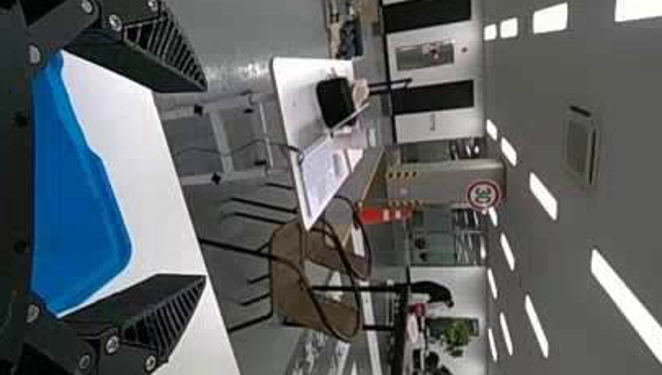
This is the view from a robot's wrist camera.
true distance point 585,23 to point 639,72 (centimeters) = 115.6
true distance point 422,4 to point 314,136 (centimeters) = 836.1
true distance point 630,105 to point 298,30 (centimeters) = 299.7
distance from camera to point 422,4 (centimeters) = 831.7
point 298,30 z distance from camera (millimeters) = 3481
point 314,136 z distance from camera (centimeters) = 141.9
